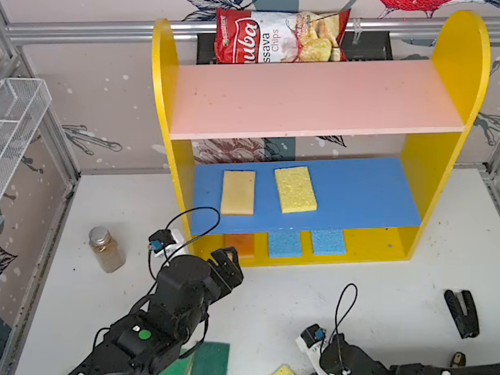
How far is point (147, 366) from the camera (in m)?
0.55
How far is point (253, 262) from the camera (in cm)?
102.9
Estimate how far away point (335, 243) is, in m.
1.05
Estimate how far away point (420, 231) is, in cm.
96.1
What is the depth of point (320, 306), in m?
0.97
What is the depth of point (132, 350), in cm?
55.4
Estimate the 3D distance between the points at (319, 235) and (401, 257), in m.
0.20
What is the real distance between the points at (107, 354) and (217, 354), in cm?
37.1
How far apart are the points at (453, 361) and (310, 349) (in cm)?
31.0
